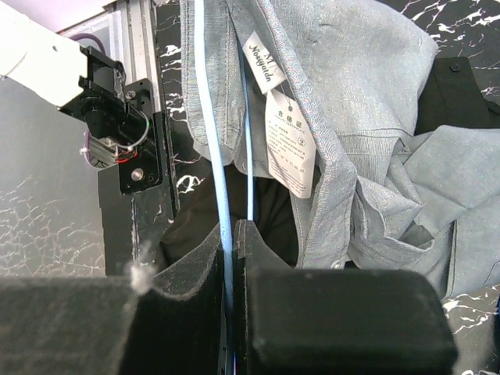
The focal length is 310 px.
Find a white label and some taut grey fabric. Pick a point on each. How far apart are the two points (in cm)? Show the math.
White label: pixel (268, 73), depth ≈ 18.7 cm
Taut grey fabric: pixel (412, 202), depth ≈ 25.5 cm
Offset across the image ≈ 14.8 cm
Depth offset = 25.5 - 18.7 = 6.8 cm
Distance = √(offset across the image² + depth offset²) = √(14.8² + 6.8²) = 16.3 cm
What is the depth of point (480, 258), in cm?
29.1
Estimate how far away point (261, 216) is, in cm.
35.7
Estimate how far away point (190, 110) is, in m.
0.195
